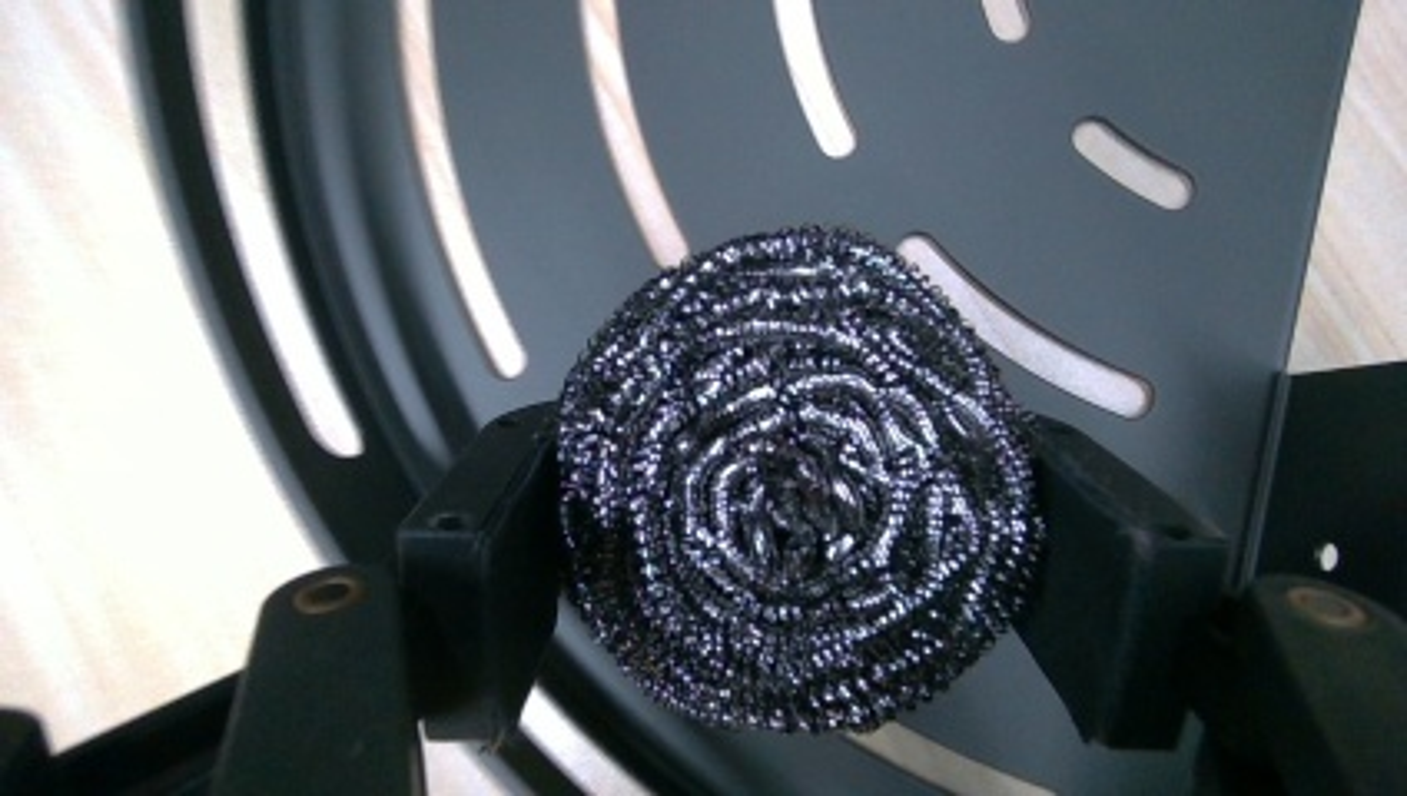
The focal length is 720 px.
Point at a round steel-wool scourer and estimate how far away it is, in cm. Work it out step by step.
Pixel: (804, 522)
Endpoints: (783, 234), (814, 730)
Apparent size = sqrt((814 - 783)^2 + (730 - 234)^2) = 497 px
True size ≈ 4.6 cm
Distance from the camera = focal length * true size / apparent size = 720 * 4.6 / 497 = 6.7 cm
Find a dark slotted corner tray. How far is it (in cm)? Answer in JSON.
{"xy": [1159, 286], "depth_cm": 13.9}
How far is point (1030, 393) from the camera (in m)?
0.14
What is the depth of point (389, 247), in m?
0.15
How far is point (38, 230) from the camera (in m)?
0.16
